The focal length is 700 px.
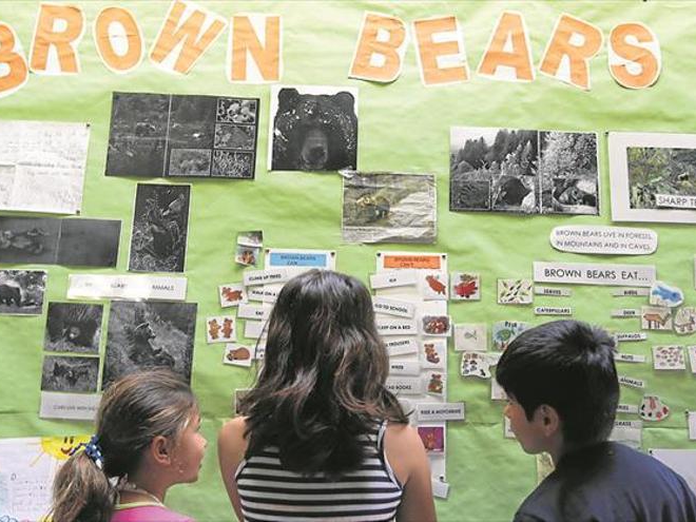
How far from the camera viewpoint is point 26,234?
1.67 meters

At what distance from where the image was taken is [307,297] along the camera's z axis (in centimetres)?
113

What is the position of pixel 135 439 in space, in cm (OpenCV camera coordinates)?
(-33, 28, 110)

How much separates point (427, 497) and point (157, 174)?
1.02 meters

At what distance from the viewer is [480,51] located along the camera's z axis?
1.78 meters

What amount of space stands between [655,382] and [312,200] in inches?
36.0

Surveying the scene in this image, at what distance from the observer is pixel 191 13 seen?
1.79 metres

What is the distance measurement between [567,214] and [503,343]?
0.35 metres

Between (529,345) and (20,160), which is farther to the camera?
(20,160)

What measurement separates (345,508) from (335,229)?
788 mm

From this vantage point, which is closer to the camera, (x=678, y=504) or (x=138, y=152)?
(x=678, y=504)

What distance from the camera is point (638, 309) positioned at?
5.44ft

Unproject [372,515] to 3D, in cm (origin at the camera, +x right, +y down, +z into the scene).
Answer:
(4, 38, 105)

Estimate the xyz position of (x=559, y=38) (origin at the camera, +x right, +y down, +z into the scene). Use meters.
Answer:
(0.54, -0.57, 1.79)

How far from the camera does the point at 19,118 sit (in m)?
1.74

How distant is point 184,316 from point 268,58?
684 mm

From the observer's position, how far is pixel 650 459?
3.30 ft

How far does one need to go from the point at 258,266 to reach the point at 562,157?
2.59 ft

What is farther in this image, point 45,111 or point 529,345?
point 45,111

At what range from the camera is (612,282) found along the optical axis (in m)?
1.67

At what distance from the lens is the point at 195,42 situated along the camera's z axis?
5.83 ft
